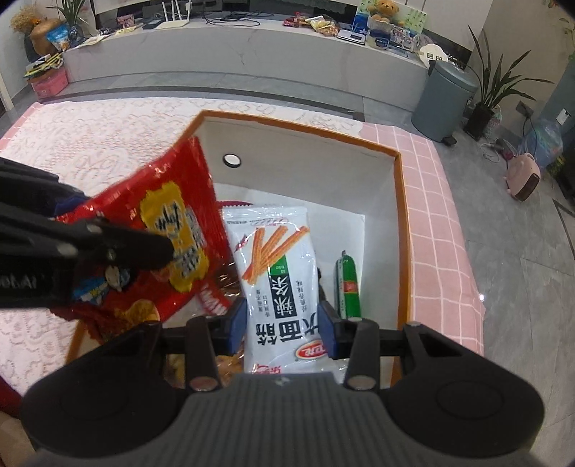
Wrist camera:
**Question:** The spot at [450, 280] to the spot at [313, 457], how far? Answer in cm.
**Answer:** 33.9 centimeters

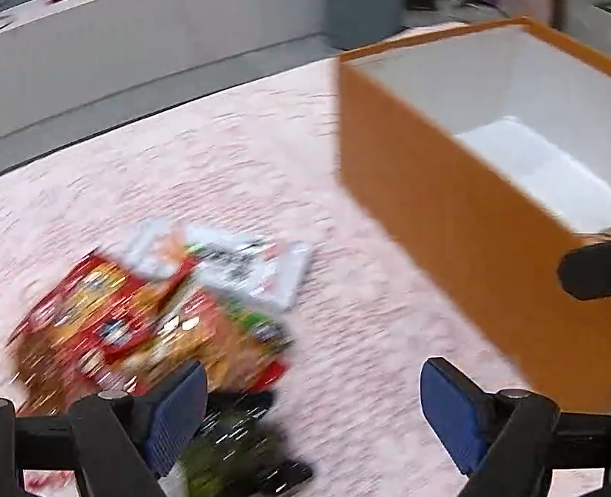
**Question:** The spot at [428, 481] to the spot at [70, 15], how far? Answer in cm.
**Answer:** 143.5 centimeters

